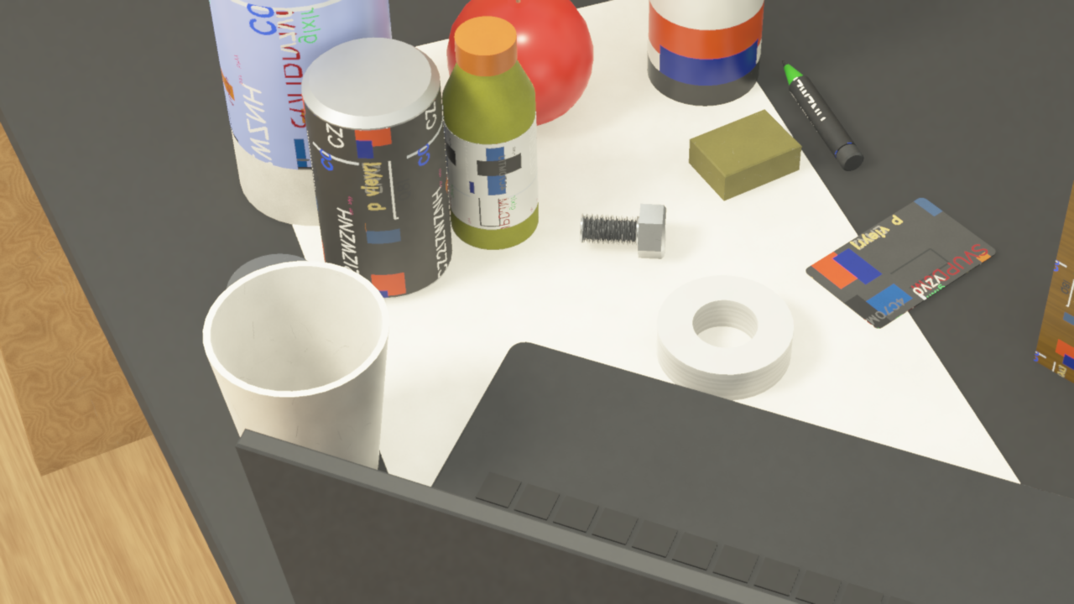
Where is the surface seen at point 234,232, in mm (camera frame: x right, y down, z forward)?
(-159, -36, 1094)

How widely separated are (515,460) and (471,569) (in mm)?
225

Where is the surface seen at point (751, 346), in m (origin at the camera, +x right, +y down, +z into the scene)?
(0.103, 0.022, 1.002)

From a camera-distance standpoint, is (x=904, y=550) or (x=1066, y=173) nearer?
(x=904, y=550)

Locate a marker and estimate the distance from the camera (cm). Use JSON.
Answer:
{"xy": [823, 119], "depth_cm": 112.8}

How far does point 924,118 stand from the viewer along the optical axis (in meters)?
1.145

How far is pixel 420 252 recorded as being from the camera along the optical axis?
3.397 ft

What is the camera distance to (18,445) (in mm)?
1900

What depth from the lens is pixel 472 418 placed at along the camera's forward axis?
0.984m

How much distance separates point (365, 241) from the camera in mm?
1022

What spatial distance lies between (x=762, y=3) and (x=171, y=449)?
0.399 m

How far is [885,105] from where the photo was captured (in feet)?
3.784

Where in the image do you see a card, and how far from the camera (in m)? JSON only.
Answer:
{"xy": [899, 262], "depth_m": 1.065}

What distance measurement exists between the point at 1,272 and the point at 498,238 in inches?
29.54

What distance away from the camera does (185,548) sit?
1815mm

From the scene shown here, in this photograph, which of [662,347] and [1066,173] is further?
[1066,173]

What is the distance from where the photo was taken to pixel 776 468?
959 mm

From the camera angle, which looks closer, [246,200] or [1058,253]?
[1058,253]

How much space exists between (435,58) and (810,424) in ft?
1.123
